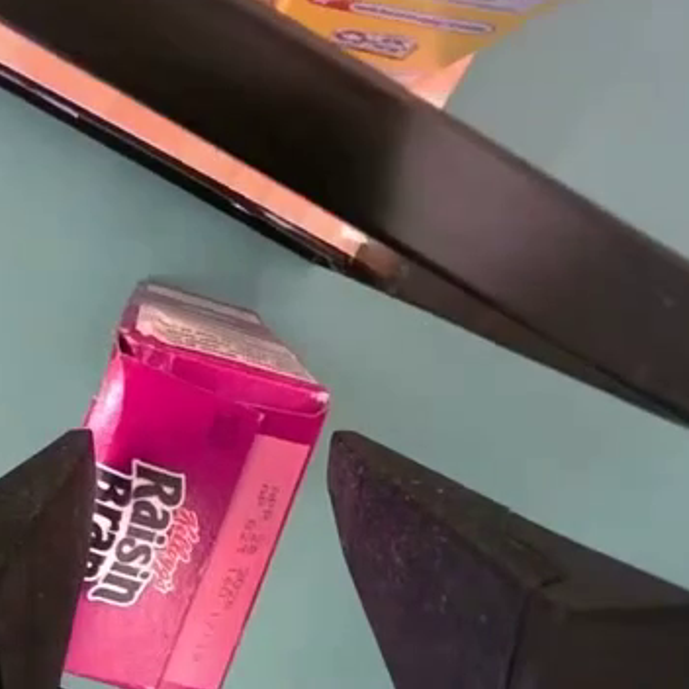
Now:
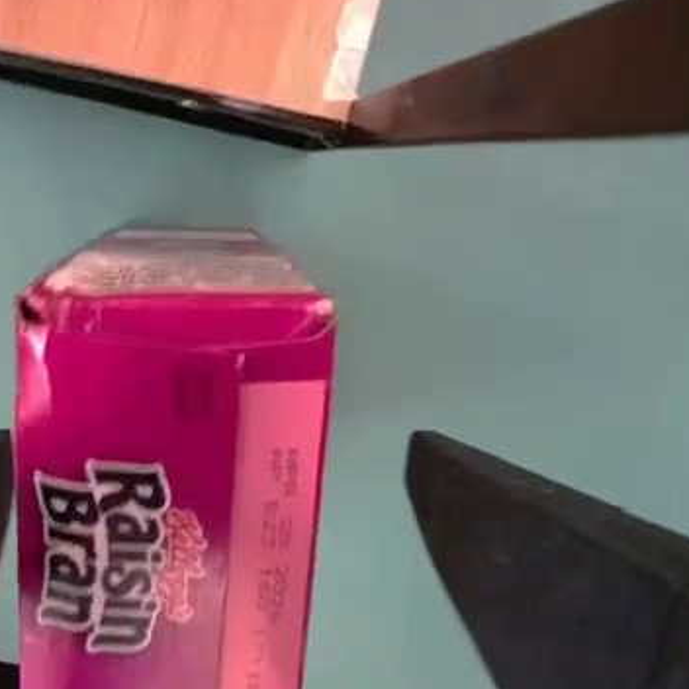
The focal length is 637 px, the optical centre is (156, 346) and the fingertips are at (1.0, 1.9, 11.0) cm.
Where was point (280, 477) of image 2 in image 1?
[262, 504]
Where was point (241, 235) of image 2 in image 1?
[247, 316]
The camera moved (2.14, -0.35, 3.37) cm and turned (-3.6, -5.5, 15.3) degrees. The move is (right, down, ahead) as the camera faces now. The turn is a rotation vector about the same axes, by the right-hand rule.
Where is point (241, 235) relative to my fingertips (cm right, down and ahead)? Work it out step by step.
Match in image 1: (247, 316)
Lens distortion: small
Without the rotation = (247, 316) rotated by (3.6, 5.5, -15.3) degrees = (294, 243)
Parallax in x = 294 − 241 = 53 px
Pixels from centre = 294 − 156 = 138 px
Depth = (focal length × move right − pixels from centre × move ahead) ÷ parallax = (637 × 2.14 − 138 × 3.37) ÷ 53 = (1363.18 − 465.06) ÷ 53 = 898.12 ÷ 53 = 16.9 cm
Right of the camera = (x − centre x) × depth ÷ focal length = (241 − 156) × 16.9 ÷ 637 = 2.3 cm
Down from the camera = (y − centre y) × depth ÷ focal length = (235 − 346) × 16.9 ÷ 637 = -2.9 cm
From the fingertips = (right, down, depth) − fingertips = (2.3, -2.9, 16.9) − (1.0, 1.9, 11.0) = (1.3, -4.8, 5.9) cm
Between the fingers? no
